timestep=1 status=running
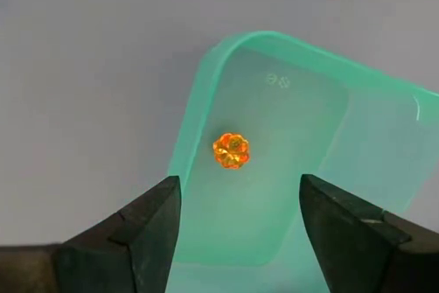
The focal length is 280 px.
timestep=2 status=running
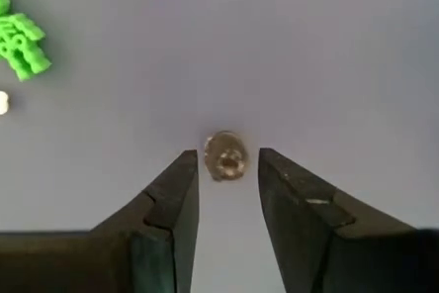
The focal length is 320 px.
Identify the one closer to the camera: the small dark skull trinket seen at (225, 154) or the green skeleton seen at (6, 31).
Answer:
the green skeleton
